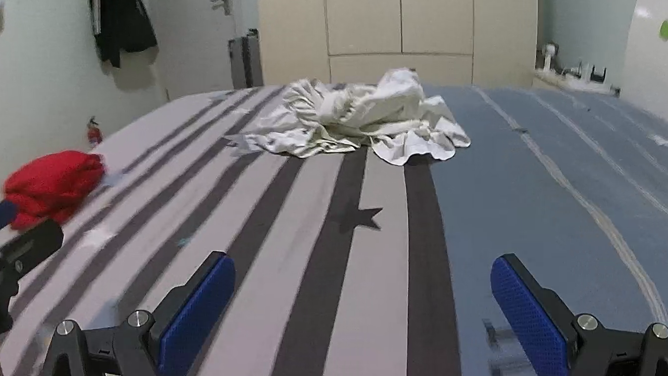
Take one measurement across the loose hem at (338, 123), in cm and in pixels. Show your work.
Actual size ≈ 45.9 cm
Opposite edges: (233, 136), (450, 111)
Size in pixels = sqrt((450 - 233)^2 + (136 - 111)^2) = 218 px
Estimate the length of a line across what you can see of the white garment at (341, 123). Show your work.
Actual size ≈ 45.7 cm
Opposite edges: (234, 136), (450, 111)
Size in pixels = sqrt((450 - 234)^2 + (136 - 111)^2) = 217 px
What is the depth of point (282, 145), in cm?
54.2
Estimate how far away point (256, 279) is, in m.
0.279
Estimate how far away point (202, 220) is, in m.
0.366
